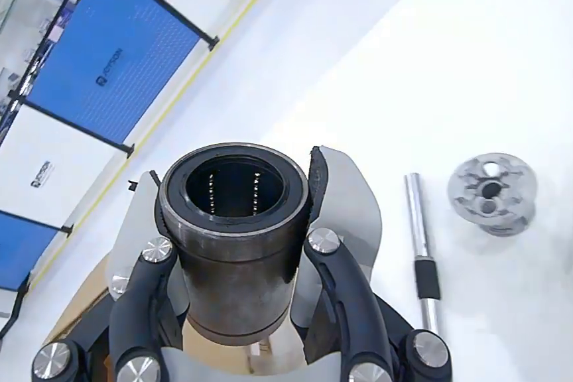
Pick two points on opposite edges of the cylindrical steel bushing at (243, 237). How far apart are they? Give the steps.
Real span ≈ 7.4 cm
Edge pixels: (221, 144), (268, 335)
Span in pixels = √((268 - 221)² + (335 - 144)²) = 197 px
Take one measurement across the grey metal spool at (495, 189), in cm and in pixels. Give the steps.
Real span ≈ 5.5 cm
Edge pixels: (475, 224), (516, 157)
Span in pixels = √((516 - 475)² + (224 - 157)²) = 79 px
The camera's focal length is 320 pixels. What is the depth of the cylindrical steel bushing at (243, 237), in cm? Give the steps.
Distance from the camera = focal length · real span / span in pixels = 320 · 7.4 / 197 = 12.0 cm
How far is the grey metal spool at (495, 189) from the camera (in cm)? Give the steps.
Distance from the camera = focal length · real span / span in pixels = 320 · 5.5 / 79 = 22.3 cm
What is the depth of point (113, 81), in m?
2.820
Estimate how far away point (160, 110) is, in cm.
310.1
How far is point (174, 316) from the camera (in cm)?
8.6
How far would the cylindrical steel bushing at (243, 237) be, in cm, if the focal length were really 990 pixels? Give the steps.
Distance from the camera = focal length · real span / span in pixels = 990 · 7.4 / 197 = 37.2 cm
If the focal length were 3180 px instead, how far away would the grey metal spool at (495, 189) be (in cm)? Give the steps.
Distance from the camera = focal length · real span / span in pixels = 3180 · 5.5 / 79 = 221.4 cm
